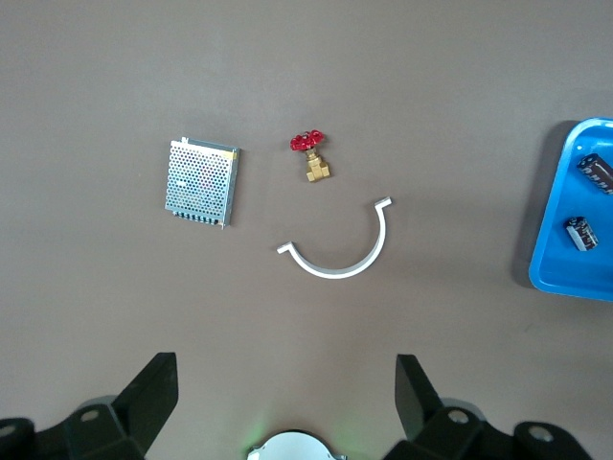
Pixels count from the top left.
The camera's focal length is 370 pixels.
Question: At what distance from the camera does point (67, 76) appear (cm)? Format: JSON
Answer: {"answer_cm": 59.8}

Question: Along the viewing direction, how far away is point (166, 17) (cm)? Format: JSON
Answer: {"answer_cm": 56.4}

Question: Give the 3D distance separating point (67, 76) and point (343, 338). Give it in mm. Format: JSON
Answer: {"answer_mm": 637}

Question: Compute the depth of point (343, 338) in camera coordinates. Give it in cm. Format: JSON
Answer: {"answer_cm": 66.0}

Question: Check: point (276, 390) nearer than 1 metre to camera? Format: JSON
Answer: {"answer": true}

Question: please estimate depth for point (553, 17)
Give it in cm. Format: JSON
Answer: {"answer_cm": 51.7}

